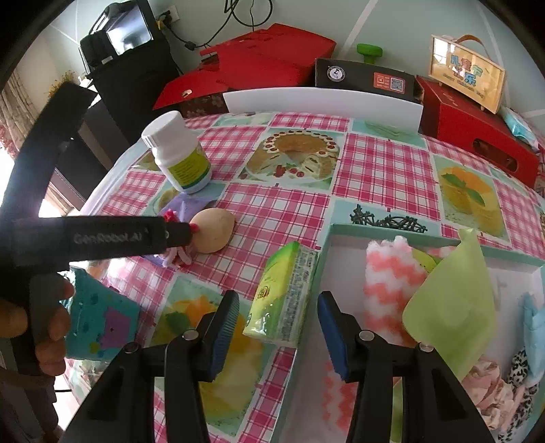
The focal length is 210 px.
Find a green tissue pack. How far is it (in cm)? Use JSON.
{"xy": [284, 293], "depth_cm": 11.8}
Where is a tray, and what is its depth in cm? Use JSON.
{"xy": [392, 235], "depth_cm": 14.5}
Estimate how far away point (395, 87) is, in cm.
24.6
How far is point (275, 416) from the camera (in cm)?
11.5
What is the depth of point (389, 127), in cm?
25.4
